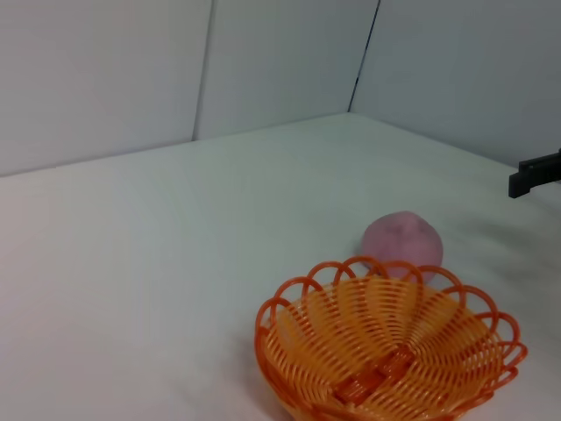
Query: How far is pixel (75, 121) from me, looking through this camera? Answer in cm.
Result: around 47.5 centimetres
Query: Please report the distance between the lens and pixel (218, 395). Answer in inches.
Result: around 10.9 inches
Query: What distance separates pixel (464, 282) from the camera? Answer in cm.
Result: around 44.0 centimetres
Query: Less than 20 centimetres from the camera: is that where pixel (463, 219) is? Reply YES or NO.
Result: NO
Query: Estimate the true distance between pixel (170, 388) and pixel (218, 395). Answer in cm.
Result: around 2.5 centimetres
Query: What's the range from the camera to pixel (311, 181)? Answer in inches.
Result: around 22.6 inches
